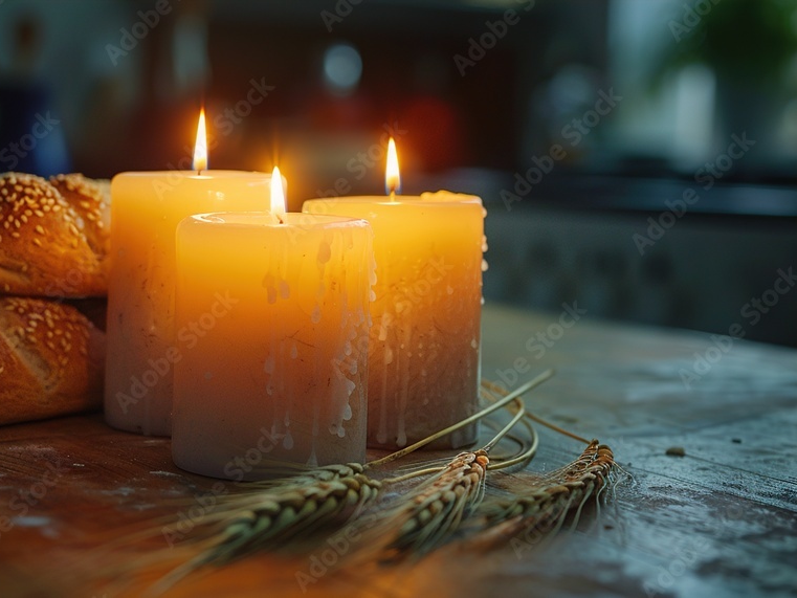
Across, is the short wide candle at (270, 342) bigger than 5 centimetres?
(A) No
(B) Yes
-> B
Estimate how far from the lens the lit pillar candle at (157, 278) is.
(A) 68 centimetres
(B) 27 centimetres
(C) 108 centimetres
(D) 43 centimetres
-> A
What's the depth of the wheat stalk at (335, 503) in this frame?
(A) 56 centimetres
(B) 80 centimetres
-> A
